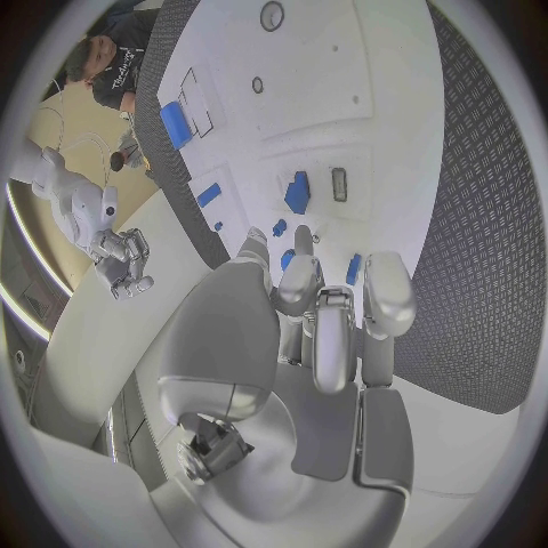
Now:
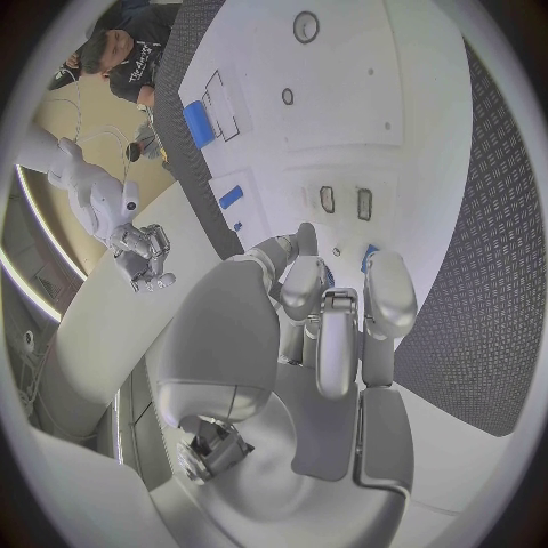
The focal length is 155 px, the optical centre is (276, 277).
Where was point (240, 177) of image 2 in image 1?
[217, 174]
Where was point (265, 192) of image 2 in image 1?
[242, 186]
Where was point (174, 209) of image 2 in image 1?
[157, 217]
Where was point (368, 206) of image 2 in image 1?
[343, 186]
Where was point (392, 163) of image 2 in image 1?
[364, 139]
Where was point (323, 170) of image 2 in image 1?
[296, 155]
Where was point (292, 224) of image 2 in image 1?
[271, 216]
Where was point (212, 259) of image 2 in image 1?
[197, 263]
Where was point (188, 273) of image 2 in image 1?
[175, 281]
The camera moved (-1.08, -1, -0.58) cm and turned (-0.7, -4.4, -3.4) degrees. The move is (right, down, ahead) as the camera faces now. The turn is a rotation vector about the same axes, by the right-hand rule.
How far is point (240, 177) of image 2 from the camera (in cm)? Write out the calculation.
In image 1: (217, 174)
Lens distortion: too large to triangulate
Estimated depth ≈ 21.4 cm
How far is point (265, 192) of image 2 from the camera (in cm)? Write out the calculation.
In image 1: (242, 186)
Lens distortion: too large to triangulate
Estimated depth ≈ 21.0 cm
